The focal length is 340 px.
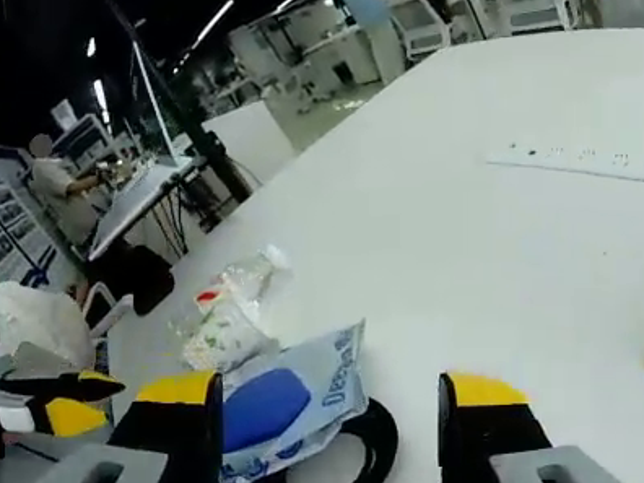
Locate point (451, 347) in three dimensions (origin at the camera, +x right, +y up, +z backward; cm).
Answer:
(9.6, -8.0, -23.7)

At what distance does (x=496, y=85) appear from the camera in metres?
0.524

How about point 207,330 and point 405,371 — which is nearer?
point 405,371

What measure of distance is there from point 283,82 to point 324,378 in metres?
4.886

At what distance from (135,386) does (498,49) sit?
101.9cm

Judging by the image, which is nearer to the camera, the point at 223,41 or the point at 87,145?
the point at 87,145

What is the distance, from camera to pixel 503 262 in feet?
0.873

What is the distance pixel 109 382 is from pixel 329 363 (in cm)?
20.0

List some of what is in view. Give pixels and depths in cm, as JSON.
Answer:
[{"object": "power strip", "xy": [605, 163], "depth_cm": 26.4}, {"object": "cup", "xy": [221, 330], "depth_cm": 30.6}, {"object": "packet", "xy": [280, 404], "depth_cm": 23.0}]

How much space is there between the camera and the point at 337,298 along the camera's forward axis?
0.345 metres

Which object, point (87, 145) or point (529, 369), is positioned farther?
point (87, 145)

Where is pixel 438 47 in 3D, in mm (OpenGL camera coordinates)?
(947, 1556, -2346)

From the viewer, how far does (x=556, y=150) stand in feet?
1.058

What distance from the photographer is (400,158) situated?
1.643 ft

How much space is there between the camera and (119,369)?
446 millimetres

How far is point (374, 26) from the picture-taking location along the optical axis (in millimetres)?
2935

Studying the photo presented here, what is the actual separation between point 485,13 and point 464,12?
0.328 metres

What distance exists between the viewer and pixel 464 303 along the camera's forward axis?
259 millimetres
